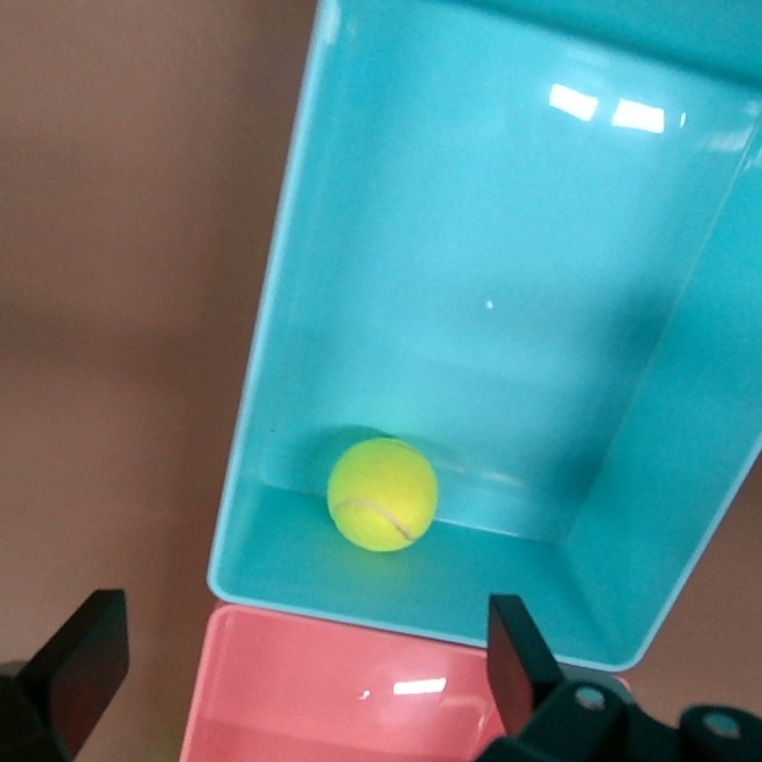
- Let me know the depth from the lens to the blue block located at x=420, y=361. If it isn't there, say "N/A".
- N/A
